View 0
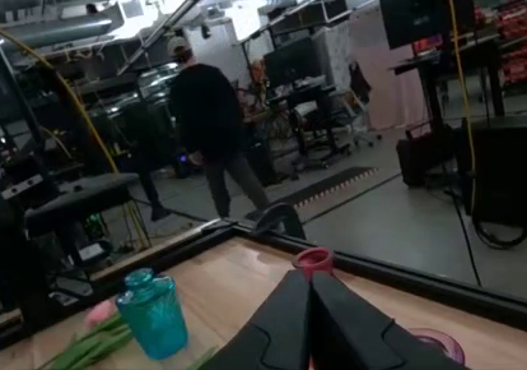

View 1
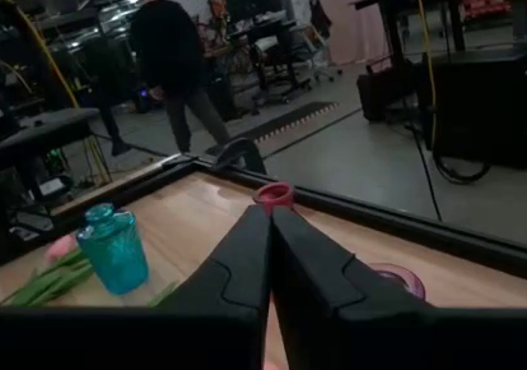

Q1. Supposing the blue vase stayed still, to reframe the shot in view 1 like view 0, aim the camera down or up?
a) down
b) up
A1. b)

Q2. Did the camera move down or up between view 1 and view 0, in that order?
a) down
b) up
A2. b)

